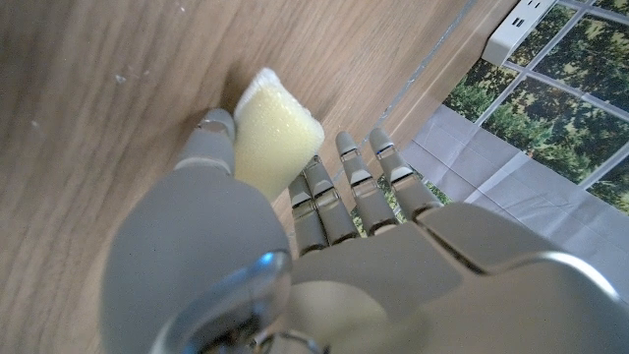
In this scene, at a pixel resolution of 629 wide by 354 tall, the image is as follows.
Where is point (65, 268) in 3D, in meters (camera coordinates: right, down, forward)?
(-0.150, 0.049, 0.134)

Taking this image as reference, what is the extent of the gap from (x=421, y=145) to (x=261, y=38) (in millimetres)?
517

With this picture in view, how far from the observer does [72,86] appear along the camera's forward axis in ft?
0.281

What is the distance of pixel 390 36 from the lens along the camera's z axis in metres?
0.209

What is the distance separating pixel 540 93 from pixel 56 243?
28.06 inches

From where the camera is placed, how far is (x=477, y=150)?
483mm

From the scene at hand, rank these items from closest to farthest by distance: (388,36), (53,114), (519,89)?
(53,114)
(388,36)
(519,89)

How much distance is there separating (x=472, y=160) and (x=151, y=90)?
1.904 ft

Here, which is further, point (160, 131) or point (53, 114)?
point (160, 131)

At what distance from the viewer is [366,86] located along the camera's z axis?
235mm

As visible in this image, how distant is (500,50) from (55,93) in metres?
0.629

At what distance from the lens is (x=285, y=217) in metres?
0.314

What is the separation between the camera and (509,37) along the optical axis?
0.415 meters

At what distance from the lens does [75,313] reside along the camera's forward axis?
162mm

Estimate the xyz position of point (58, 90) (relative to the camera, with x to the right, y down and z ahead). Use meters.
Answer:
(-0.096, -0.032, 0.084)

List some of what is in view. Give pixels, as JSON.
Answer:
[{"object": "pale sponge", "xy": [276, 139]}]

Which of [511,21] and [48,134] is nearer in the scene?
[48,134]

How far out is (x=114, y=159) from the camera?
0.370ft
